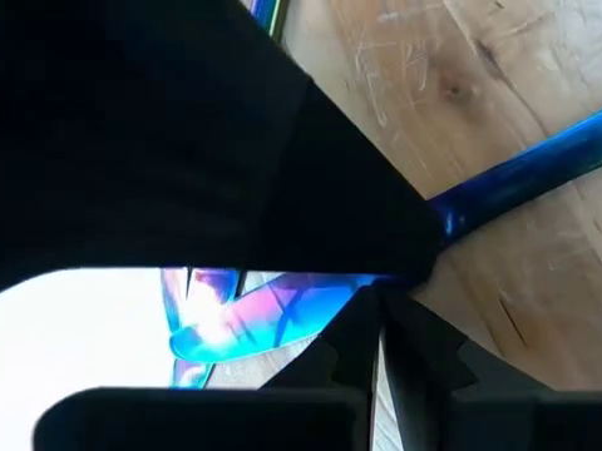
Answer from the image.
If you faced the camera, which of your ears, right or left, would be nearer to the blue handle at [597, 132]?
Left.

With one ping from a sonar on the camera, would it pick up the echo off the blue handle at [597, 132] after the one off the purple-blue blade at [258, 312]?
No.

